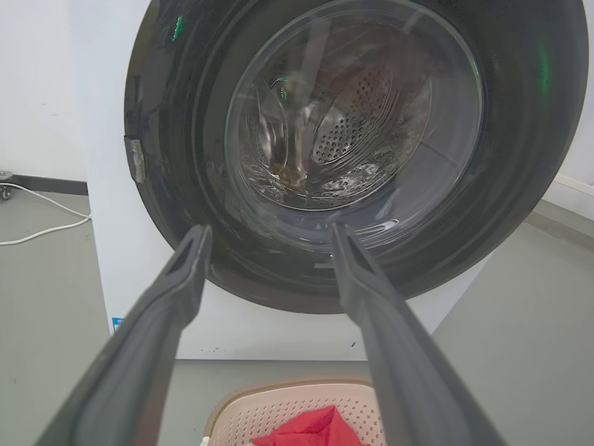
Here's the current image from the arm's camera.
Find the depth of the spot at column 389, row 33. 12.6 inches
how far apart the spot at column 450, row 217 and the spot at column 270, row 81 11.8 inches
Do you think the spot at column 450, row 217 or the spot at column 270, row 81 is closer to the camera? the spot at column 270, row 81
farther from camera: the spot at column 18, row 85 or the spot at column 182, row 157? the spot at column 18, row 85
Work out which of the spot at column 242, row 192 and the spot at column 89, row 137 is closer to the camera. the spot at column 89, row 137
